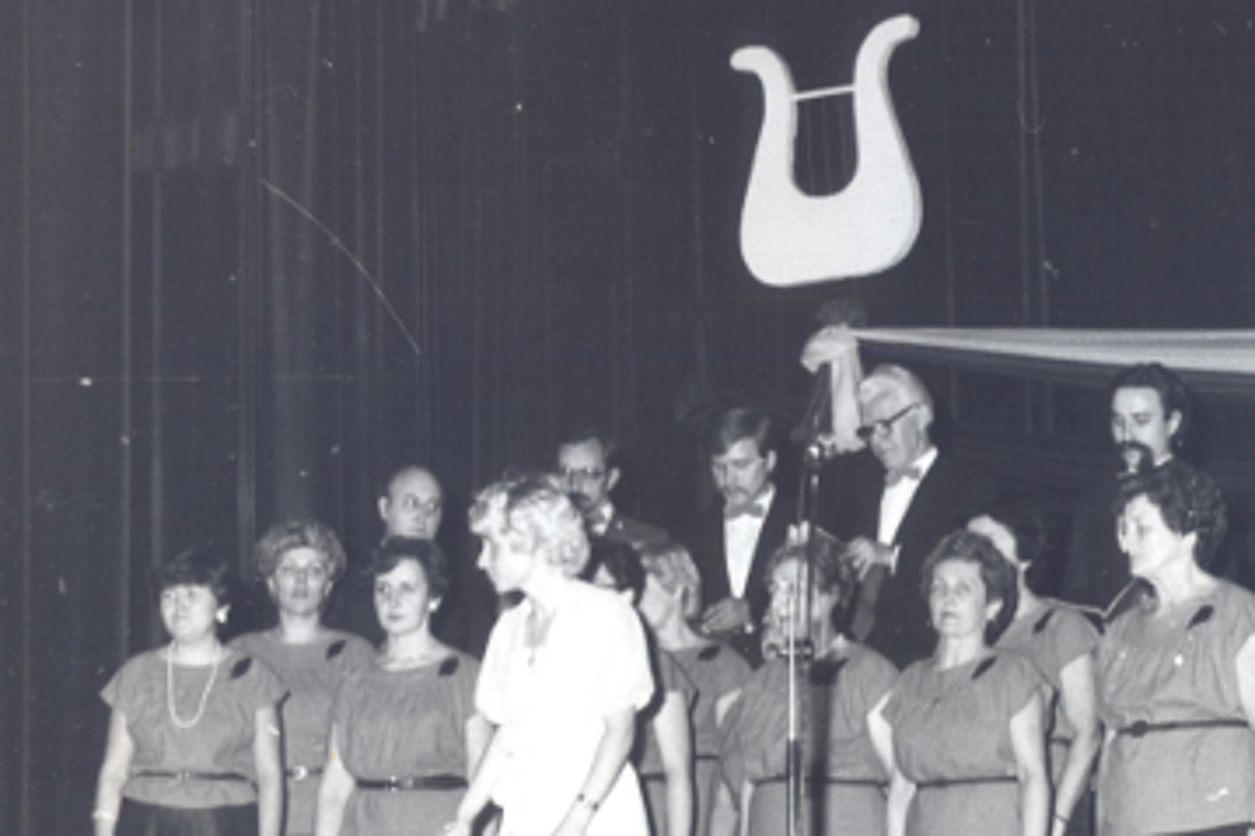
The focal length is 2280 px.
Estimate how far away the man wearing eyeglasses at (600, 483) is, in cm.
577.3
